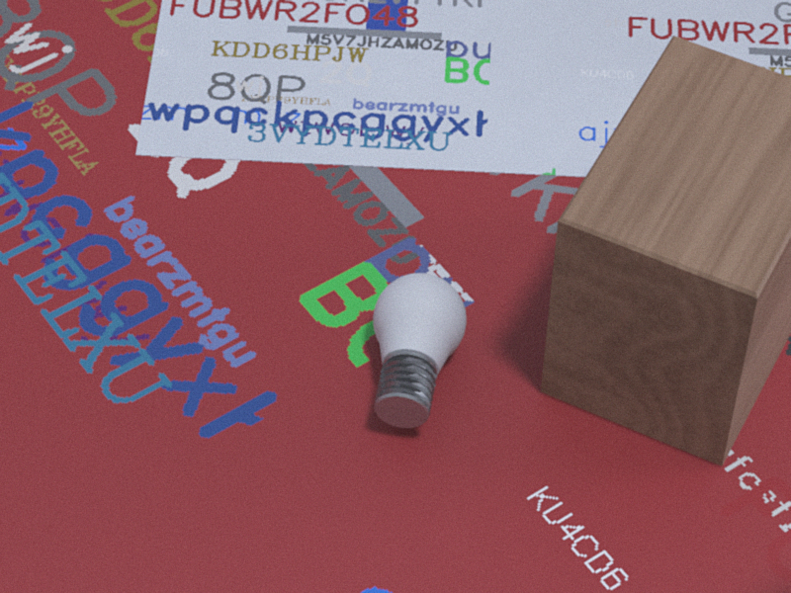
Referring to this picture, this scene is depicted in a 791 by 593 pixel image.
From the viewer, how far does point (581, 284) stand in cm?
53.7

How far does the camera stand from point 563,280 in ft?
1.769

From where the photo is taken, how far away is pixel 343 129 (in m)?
0.631

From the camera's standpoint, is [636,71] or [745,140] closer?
[745,140]

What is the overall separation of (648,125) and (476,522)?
0.103 m

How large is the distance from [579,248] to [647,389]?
1.82 inches

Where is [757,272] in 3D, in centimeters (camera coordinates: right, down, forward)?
(8.1, -0.5, 51.5)

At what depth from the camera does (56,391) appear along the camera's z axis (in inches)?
22.63

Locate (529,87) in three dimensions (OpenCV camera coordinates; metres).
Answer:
(0.037, -0.058, 0.642)

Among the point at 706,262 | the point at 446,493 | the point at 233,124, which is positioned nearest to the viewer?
the point at 706,262

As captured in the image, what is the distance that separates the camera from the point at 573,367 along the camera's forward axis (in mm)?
561

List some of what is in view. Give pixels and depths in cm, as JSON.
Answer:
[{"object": "bulb", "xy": [414, 344], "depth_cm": 56.1}]

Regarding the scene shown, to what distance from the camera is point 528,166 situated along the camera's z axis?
24.55 inches

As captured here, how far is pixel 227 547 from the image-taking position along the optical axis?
547mm

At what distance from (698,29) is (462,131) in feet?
0.259

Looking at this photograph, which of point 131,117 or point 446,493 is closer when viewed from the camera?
point 446,493

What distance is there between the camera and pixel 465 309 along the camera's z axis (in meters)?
0.575
